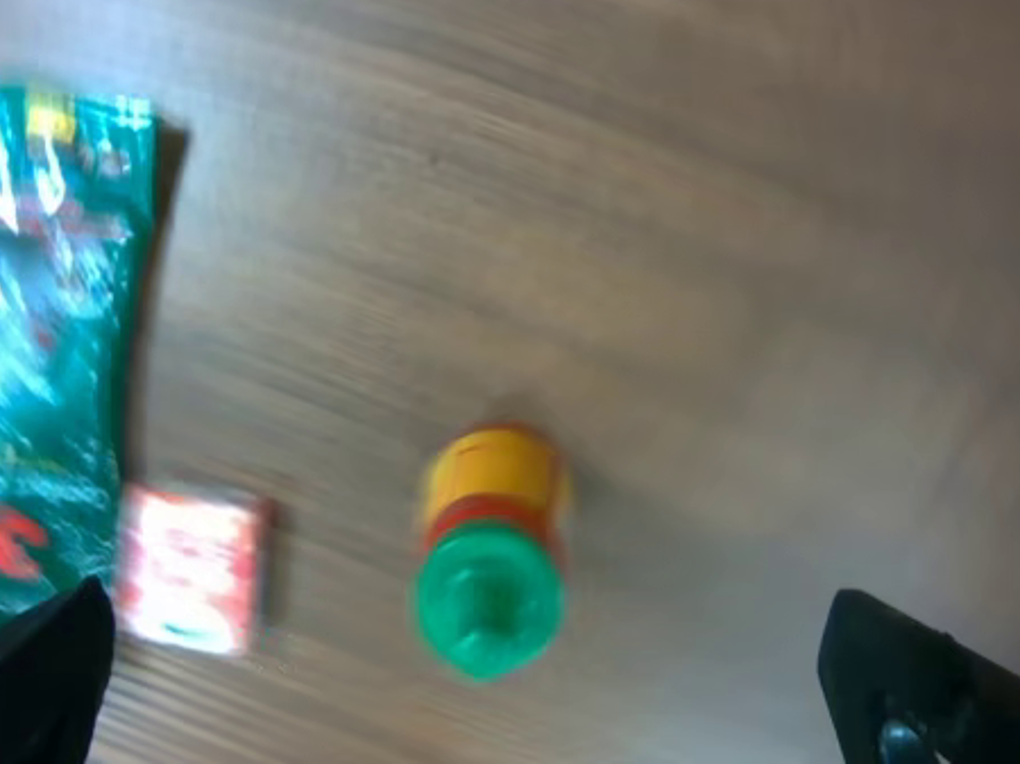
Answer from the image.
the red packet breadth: 6.6 cm
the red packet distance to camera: 33.9 cm
